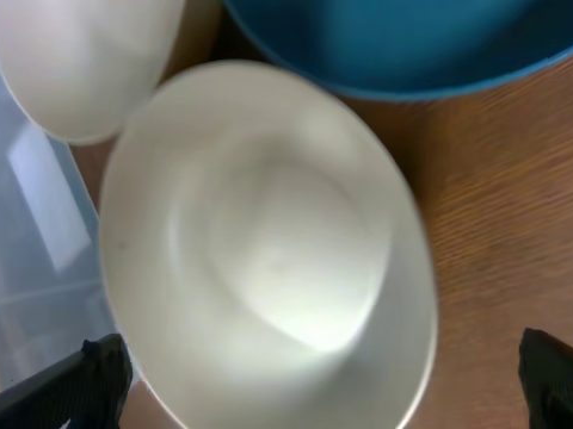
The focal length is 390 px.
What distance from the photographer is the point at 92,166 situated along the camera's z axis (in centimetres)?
32.2

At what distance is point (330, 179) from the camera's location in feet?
0.678

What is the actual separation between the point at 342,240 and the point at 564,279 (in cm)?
10.2

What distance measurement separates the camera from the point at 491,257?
6.54 inches

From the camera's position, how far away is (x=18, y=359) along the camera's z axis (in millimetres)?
450

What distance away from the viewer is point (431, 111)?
172 mm

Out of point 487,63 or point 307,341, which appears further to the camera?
point 307,341

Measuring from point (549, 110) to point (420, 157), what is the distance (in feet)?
0.180

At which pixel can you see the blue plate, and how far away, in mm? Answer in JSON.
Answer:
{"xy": [414, 49], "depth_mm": 171}

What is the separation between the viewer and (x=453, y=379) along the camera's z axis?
18.3 centimetres

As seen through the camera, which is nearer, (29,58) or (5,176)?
(29,58)

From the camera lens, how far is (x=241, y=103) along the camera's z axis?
19.0cm

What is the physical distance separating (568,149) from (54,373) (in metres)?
0.180

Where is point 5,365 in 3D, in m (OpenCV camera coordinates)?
(-0.323, 0.174, 0.469)

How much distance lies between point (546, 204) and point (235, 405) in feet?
0.695

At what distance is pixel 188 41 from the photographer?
20.2 centimetres

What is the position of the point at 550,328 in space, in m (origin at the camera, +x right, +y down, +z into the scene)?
(0.113, 0.049, 0.156)

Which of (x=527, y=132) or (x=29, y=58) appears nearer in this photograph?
(x=527, y=132)
